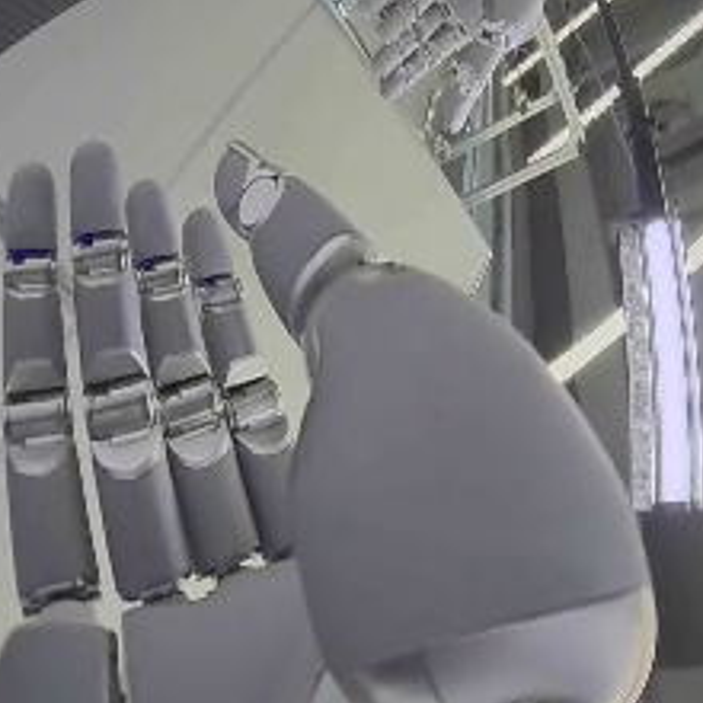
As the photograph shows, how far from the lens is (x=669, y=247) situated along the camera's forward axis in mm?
573

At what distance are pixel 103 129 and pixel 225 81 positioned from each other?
35.8 cm

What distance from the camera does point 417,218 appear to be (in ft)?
4.72

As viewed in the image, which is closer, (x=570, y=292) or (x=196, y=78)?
(x=196, y=78)

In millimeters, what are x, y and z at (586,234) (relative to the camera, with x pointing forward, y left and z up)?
(2841, -1721, 653)

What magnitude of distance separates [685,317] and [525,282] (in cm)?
255.6

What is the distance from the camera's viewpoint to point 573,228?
9.593ft

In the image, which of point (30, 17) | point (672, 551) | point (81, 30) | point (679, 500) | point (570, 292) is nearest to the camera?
point (30, 17)

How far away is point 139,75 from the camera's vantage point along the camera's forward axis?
3.169 feet

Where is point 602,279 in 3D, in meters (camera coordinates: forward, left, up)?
(2.615, -1.692, 0.359)

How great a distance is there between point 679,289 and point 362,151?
3.272 ft

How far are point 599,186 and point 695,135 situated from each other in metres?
0.92

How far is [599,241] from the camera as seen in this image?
108.41 inches

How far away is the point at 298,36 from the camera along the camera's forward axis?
1.16 metres

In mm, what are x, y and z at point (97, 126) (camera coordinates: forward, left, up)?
(928, 653, 450)

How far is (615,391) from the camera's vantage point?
2.18 metres

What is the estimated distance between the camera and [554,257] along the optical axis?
2901 mm

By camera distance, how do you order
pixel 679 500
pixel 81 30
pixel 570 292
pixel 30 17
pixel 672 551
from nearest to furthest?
pixel 30 17, pixel 679 500, pixel 81 30, pixel 672 551, pixel 570 292

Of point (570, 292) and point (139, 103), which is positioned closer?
point (139, 103)

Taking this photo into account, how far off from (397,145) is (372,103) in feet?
0.46

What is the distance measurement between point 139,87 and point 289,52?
1.488 feet

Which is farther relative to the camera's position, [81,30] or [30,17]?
[81,30]

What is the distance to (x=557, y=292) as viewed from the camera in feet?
9.11
